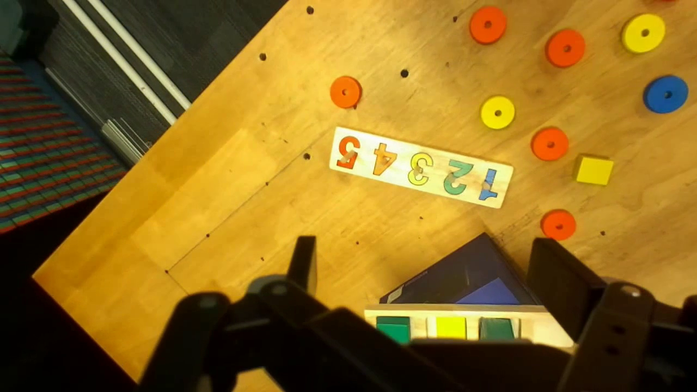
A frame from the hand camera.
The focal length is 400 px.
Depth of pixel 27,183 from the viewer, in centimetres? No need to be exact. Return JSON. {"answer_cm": 107}
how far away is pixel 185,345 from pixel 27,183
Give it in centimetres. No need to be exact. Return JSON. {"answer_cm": 128}
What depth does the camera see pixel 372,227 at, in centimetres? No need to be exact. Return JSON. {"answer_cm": 53}
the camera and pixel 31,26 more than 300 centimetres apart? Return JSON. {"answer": false}
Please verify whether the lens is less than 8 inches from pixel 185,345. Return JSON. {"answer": true}
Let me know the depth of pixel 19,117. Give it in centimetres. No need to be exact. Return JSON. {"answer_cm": 120}
